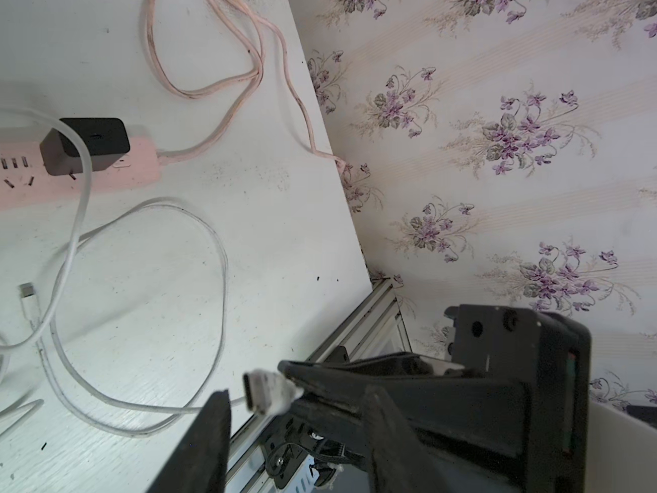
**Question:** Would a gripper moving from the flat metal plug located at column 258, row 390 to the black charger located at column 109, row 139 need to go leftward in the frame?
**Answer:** yes

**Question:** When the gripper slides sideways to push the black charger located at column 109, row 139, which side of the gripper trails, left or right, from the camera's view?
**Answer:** right

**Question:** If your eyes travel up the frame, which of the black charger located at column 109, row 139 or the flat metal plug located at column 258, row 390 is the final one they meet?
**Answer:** the black charger

